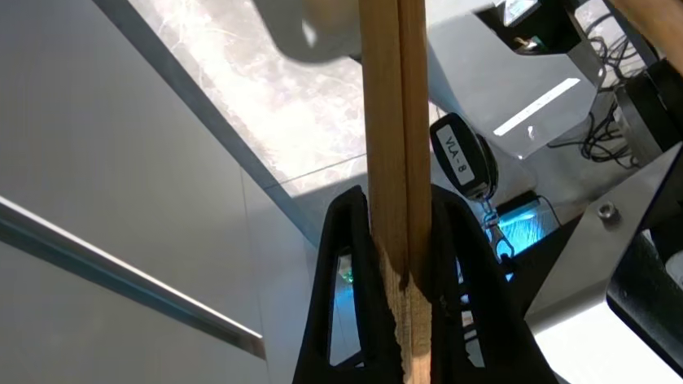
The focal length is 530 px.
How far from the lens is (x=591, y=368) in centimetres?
28.7

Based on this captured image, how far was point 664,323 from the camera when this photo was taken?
270 mm

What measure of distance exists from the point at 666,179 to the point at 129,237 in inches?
18.81

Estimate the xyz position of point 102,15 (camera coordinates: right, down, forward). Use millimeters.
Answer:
(-303, -223, 688)

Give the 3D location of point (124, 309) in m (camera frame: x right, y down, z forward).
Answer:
(-0.204, 0.111, 0.491)

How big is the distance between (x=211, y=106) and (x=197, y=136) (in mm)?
145

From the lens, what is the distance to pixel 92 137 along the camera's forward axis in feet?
1.813

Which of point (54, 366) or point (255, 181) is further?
point (255, 181)

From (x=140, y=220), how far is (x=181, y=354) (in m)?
0.151

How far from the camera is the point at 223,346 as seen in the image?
2.096 ft

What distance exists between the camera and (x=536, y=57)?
632 millimetres

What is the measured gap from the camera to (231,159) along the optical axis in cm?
93.7

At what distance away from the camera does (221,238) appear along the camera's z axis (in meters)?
0.765

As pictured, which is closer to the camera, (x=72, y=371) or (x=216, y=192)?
(x=72, y=371)

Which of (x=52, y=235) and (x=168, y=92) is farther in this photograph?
(x=168, y=92)

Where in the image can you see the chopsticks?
(392,93)

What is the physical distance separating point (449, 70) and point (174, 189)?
373 millimetres

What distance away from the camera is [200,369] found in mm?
571
